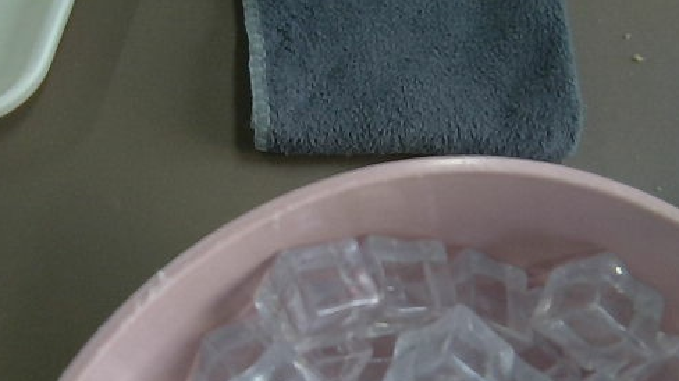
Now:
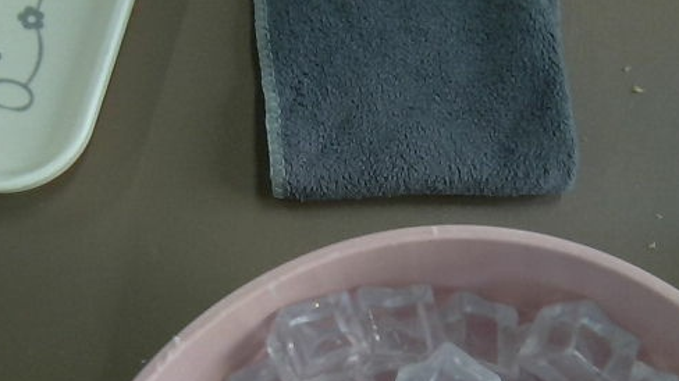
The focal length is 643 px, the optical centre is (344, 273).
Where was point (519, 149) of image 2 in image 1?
[522, 109]
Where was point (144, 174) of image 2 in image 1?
[107, 118]
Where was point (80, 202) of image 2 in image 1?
[32, 145]
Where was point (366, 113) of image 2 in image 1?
[359, 62]
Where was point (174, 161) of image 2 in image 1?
[143, 106]
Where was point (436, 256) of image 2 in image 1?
[460, 194]
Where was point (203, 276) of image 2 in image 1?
[173, 234]
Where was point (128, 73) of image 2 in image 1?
[93, 5]
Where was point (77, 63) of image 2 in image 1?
out of view
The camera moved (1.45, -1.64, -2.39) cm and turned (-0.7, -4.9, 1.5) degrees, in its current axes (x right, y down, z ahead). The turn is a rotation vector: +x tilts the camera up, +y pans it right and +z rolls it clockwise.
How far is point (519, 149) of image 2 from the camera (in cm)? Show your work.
In image 1: (522, 109)
Lens distortion: small
With the camera's turn undone = (522, 109) rotated by (0.7, 4.9, -1.5) degrees = (579, 90)
Parallax in x = 579 - 519 = 60 px
Pixels from centre = 579 - 344 = 235 px
Depth = (focal length × move right - pixels from centre × move ahead) / parallax = (643 × 1.45 - 235 × (-2.39)) / 60 = (932.35 - (-561.65)) / 60 = 1494 / 60 = 24.9 cm
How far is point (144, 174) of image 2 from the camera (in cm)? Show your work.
In image 1: (107, 118)
Lens distortion: small
With the camera's turn undone = (107, 118) rotated by (0.7, 4.9, -1.5) degrees = (163, 119)
Parallax in y = 119 - 174 = -55 px
Pixels from centre = 119 - 273 = -154 px
Depth = (focal length × move down - pixels from centre × move ahead) / parallax = (643 × (-1.64) - (-154) × (-2.39)) / (-55) = (-1054.52 - 368.06) / (-55) = -1422.58 / (-55) = 25.9 cm
